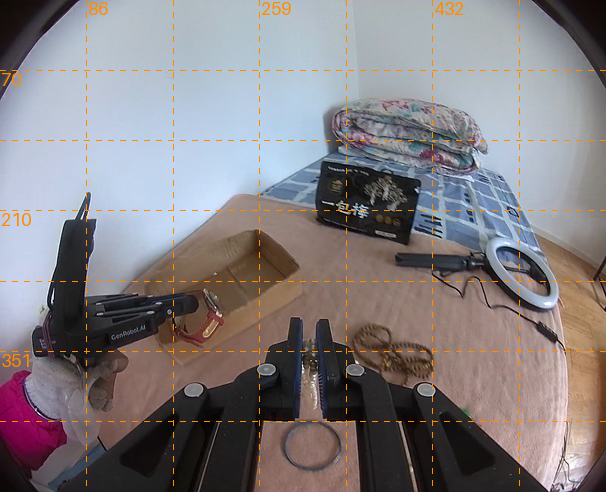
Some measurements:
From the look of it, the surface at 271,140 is 30.0 inches from the camera.
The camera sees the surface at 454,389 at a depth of 9.8 inches.
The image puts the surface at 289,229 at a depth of 22.5 inches.
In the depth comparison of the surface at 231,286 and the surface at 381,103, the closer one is the surface at 231,286.
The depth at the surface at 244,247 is 19.0 inches.
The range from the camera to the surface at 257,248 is 19.7 inches.
